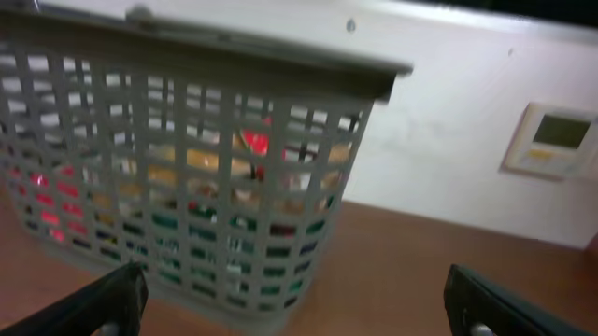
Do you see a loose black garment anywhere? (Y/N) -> N
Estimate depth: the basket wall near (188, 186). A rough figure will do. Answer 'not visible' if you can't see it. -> 24cm
